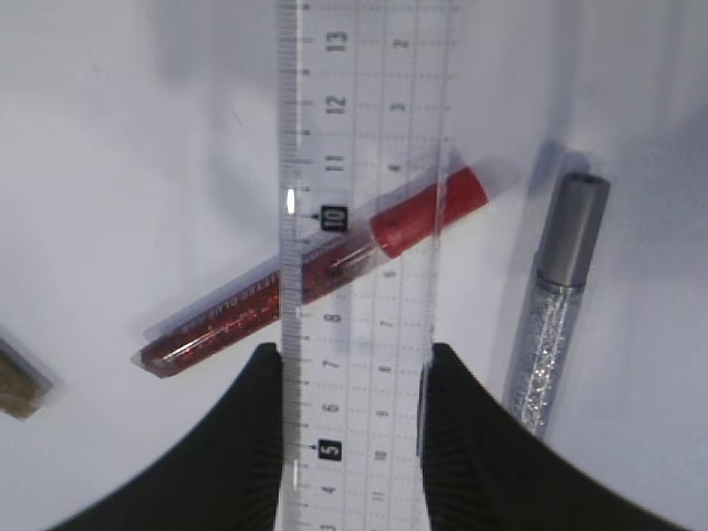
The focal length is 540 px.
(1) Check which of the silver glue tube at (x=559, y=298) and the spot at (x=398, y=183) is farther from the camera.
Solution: That would be the silver glue tube at (x=559, y=298).
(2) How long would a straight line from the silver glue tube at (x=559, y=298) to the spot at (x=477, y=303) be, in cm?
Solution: Roughly 2.6 cm.
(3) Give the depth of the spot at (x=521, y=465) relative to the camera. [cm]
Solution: Around 7.3 cm.
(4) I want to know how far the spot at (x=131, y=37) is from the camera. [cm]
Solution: That's 15.6 cm.
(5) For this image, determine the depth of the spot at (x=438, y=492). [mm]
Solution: Close to 97 mm.
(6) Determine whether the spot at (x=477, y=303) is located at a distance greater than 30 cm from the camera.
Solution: Nope.
